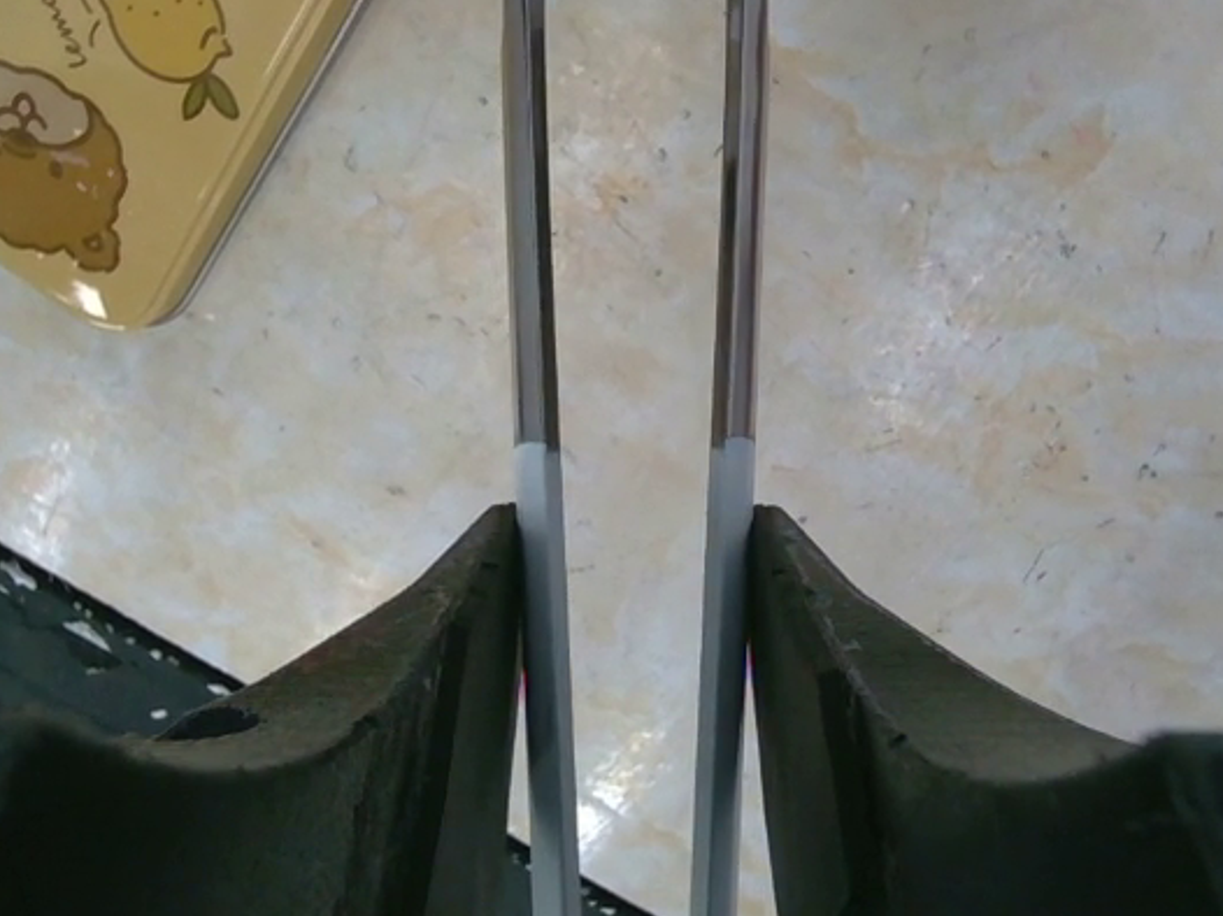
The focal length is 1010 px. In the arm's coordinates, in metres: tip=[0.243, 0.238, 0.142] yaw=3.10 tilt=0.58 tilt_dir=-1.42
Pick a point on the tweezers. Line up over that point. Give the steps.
Tweezers: at (547, 624)
Where the gripper would land: (708, 326)
Gap right in the picture ≈ -0.010 m
Gap up in the picture ≈ -0.005 m
Picture right, in the arm's axes = (cos(yaw), sin(yaw)) = (cos(3.10), sin(3.10)) = (-0.999, 0.042)
Picture up, in the arm's axes = (-sin(yaw), cos(yaw)) = (-0.042, -0.999)
Move = gap right · picture right + gap up · picture up = -0.010 · (-0.999, 0.042) + (-0.005) · (-0.042, -0.999) = (0.010, 0.005) m
New position = tip + move = (0.243, 0.238) + (0.010, 0.005) = (0.253, 0.243) m
Distance to move = √(0.010² + 0.005²) = 0.011 m
Lined up already (within 0.02 m)? 0.011 < 0.02, so yes
